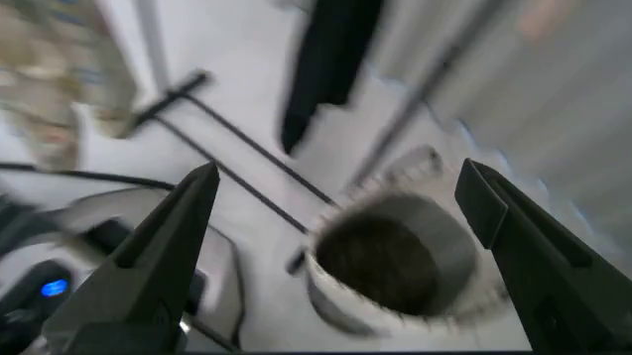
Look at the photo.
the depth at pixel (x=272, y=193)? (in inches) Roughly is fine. 43 inches
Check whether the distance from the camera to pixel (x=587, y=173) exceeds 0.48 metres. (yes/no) Yes
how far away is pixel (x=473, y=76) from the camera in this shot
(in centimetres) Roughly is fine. 120 centimetres
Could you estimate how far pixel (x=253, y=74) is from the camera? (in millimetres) 1308 millimetres
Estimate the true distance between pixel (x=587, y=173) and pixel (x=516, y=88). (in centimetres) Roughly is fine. 42 centimetres
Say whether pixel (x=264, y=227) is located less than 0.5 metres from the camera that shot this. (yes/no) No
